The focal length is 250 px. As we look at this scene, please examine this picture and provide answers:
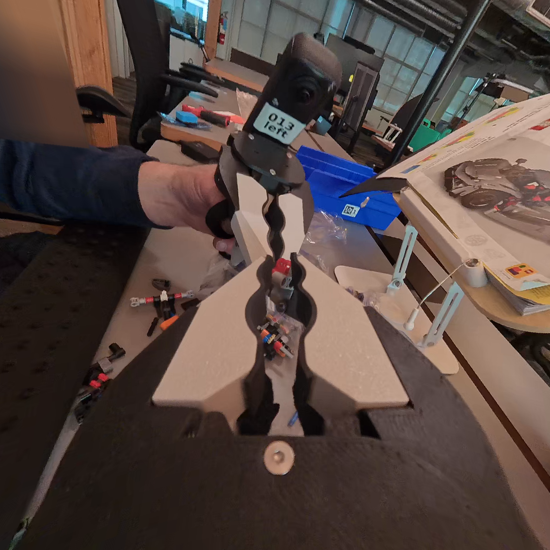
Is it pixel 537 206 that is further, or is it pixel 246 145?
pixel 537 206

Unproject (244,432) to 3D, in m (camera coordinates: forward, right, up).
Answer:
(0.237, -0.028, -0.149)

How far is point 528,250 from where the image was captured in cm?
23.8

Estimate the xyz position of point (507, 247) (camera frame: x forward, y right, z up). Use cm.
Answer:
(25.1, 23.5, 2.8)

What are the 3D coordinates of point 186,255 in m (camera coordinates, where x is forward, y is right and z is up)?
(0.403, -0.139, 0.029)

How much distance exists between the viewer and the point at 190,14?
486.0cm

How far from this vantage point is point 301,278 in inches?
4.54

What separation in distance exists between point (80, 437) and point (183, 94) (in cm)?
144.6

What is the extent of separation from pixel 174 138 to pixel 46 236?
457mm

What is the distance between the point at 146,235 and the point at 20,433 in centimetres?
28.0

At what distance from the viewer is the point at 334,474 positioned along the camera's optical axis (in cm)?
4.6

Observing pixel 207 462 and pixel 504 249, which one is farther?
pixel 504 249

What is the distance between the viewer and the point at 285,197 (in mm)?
222

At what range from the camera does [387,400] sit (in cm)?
6.2

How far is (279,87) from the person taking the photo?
0.196m

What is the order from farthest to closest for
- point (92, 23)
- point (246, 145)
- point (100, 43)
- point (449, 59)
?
point (449, 59) → point (100, 43) → point (92, 23) → point (246, 145)

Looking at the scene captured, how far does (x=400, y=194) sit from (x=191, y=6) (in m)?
6.798

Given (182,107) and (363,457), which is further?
(182,107)

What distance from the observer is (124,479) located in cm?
4.6

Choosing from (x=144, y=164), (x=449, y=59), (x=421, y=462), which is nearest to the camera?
(x=421, y=462)

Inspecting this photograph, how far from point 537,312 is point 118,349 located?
0.388 m

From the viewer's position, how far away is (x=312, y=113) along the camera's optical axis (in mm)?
212

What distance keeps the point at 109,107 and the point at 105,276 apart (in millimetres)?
452
